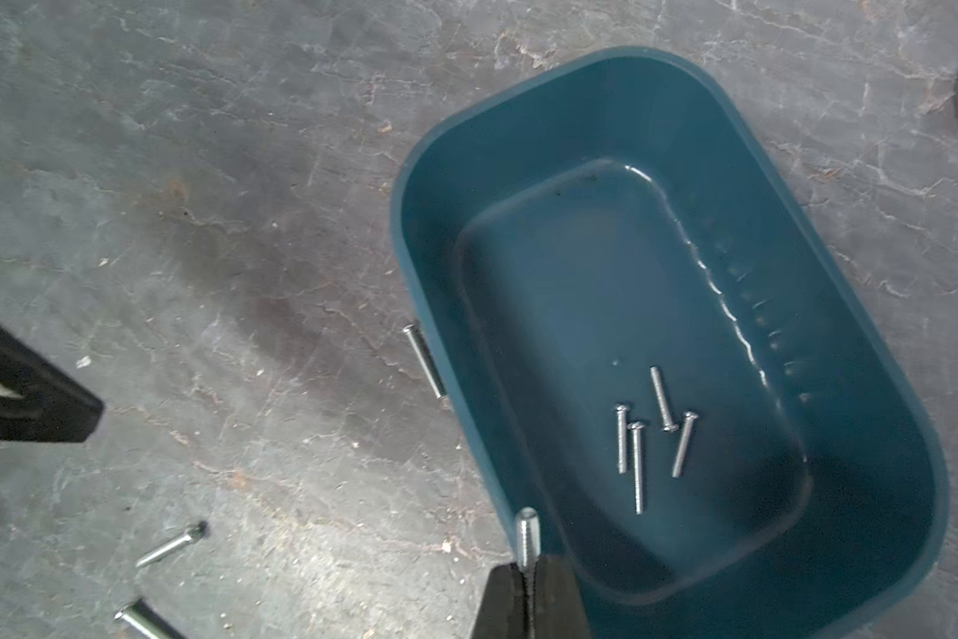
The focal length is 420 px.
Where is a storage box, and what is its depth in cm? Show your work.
Position in the image: (869, 413)
Opposite edges: (483, 474), (835, 266)
Span in pixels = √((835 - 483)² + (474 - 266)²) = 409 px
Physical span ≈ 16.7 cm
Depth = focal length × physical span / span in pixels = 420 × 16.7 / 409 = 17.1 cm
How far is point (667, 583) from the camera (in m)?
0.210
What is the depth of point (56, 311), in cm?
25.3
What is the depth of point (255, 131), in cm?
27.4
